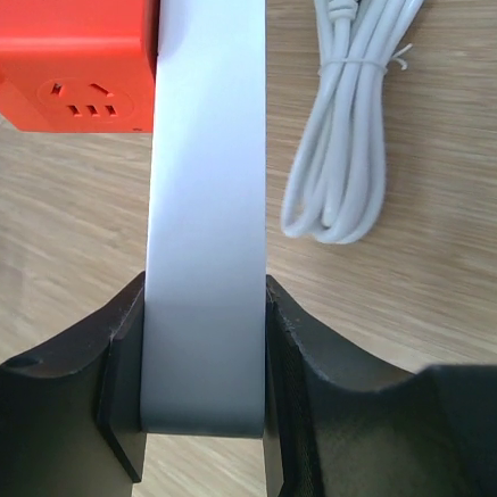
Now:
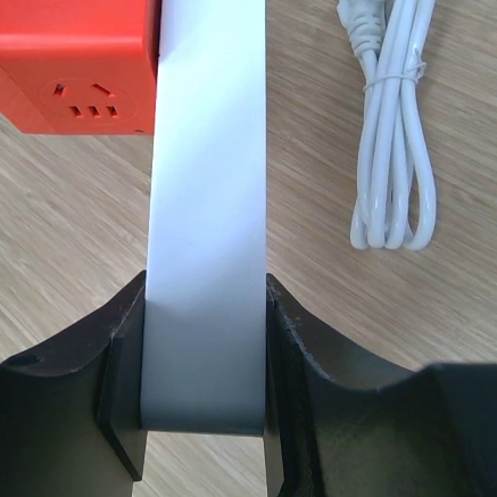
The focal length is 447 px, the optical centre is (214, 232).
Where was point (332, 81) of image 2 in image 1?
hidden
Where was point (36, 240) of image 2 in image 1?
[50, 315]
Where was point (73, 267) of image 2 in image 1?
hidden
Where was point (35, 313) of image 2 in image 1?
hidden
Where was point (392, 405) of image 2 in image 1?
on the gripper
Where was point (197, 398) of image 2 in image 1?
moved
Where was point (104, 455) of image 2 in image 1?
on the gripper
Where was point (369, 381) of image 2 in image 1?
on the gripper
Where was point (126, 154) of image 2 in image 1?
[91, 217]
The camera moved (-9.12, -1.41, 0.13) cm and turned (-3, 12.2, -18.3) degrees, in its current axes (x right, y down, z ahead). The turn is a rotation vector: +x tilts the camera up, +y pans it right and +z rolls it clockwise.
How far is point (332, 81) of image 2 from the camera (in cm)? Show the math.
In image 1: hidden, so can't triangulate
Depth: about 26.3 cm
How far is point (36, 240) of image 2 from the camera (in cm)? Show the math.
In image 1: (50, 315)
Lens distortion: small
Corrected for the turn = (50, 315) rotated by (3, -12.2, 18.3) degrees = (-83, 222)
Disparity in x = -83 - 36 = -119 px
Pixels from centre = -83 - 214 = -297 px
Depth = (focal length * move right - pixels from centre * move ahead) / disparity = (447 * (-9.12) - (-297) * 0.13) / (-119) = (-4076.64 - (-38.61)) / (-119) = -4038.03 / (-119) = 33.9 cm
